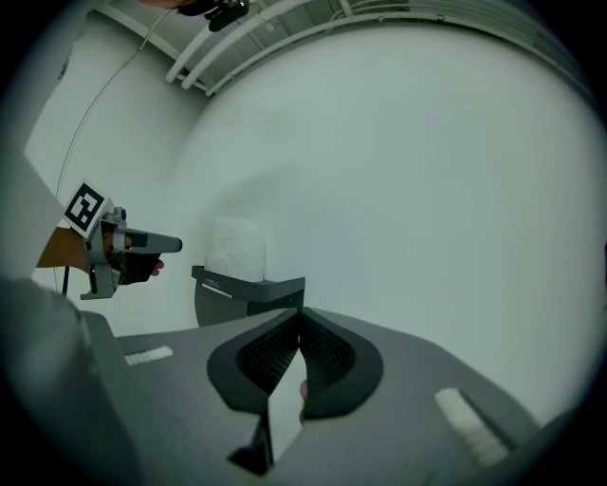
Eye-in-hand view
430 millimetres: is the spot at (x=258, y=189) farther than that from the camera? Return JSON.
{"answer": false}
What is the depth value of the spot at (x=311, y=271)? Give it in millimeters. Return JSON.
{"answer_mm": 254}
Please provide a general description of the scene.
The view is a wide, fisheye image of a room with plain pale walls and white pipes or rails along the ceiling. Dark gripper jaws appear in the foreground, and on the left a hand holds a grey device bearing a black-and-white marker. A whitish, block-like item rises from a dark grey object near the centre.
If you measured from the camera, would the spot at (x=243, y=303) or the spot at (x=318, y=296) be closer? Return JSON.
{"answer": "spot at (x=243, y=303)"}
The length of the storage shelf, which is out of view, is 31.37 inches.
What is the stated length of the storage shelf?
31.37 inches
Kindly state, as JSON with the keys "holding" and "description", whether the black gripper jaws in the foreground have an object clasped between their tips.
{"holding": false, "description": "No object is visible between the tips of the jaws."}
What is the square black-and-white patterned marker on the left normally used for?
It is normally used as a visual marker that lets a camera track position and orientation.
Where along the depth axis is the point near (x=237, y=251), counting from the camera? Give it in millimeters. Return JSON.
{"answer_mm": 241}
